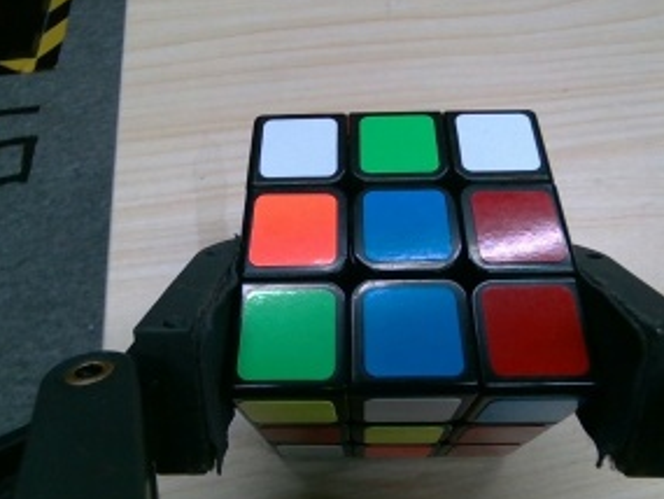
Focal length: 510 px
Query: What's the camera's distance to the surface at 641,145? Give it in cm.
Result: ~17.1 cm.
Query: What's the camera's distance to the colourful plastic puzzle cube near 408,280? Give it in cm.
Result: ~7.4 cm.
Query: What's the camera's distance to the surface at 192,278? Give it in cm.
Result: ~7.7 cm.
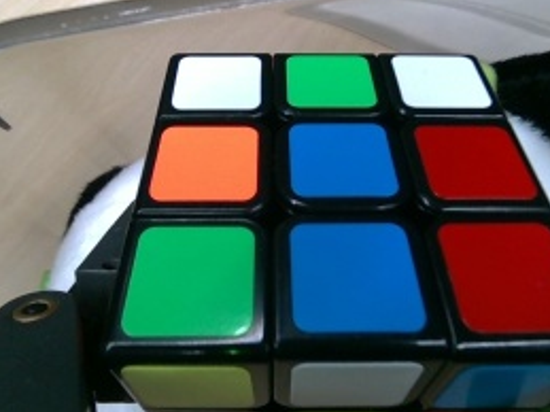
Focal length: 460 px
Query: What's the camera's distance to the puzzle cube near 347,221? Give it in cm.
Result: ~7.4 cm.
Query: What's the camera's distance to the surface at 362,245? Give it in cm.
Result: ~7.2 cm.
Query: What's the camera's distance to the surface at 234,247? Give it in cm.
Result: ~7.2 cm.
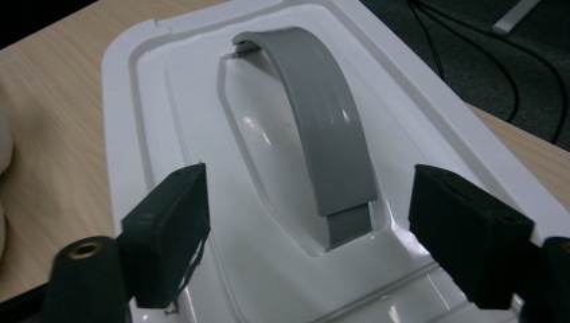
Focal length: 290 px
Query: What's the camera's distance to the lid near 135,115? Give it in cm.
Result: ~14.9 cm.
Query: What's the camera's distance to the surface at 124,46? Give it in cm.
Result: ~17.6 cm.
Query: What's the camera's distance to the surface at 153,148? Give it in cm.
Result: ~14.2 cm.
